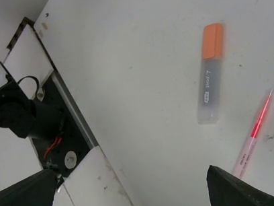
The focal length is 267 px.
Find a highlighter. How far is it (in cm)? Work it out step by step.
Pixel: (211, 70)
Edge pixels: (207, 123), (214, 23)
Size in pixels = √((214 - 207)² + (123 - 23)²) = 100 px
Real size ≈ 11.7 cm
Depth = focal length × real size / size in pixels = 267 × 11.7 / 100 = 31.2 cm
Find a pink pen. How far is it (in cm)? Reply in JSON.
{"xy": [253, 135], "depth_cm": 26.9}
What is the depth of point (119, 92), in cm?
40.1
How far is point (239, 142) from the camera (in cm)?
28.0
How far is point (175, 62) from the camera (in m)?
0.347
